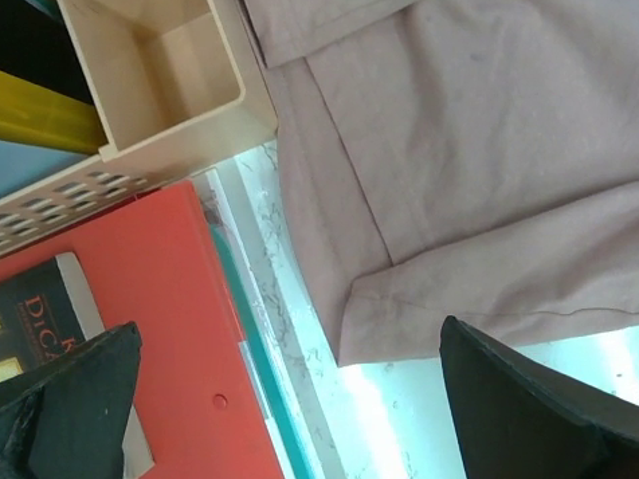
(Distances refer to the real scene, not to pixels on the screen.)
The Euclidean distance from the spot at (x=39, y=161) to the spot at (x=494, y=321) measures 9.3 inches.
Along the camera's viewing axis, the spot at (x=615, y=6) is 10.8 inches out.
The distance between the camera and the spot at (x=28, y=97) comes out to 7.7 inches.
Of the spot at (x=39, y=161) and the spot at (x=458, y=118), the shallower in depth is the spot at (x=39, y=161).
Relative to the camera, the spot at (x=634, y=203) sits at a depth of 10.6 inches.
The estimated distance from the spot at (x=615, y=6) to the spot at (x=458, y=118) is 3.6 inches.
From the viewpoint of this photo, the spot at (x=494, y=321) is 11.3 inches away.
